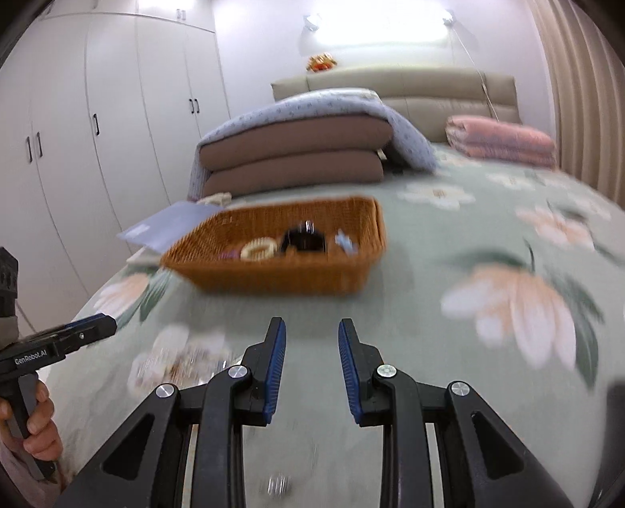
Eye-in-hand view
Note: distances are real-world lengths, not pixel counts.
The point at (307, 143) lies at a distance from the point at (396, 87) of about 120.4 centimetres.
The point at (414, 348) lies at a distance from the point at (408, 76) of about 178.8 centimetres.
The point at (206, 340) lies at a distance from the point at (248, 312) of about 6.0 centimetres.
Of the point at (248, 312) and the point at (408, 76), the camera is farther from the point at (408, 76).
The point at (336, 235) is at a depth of 38.4 centimetres.
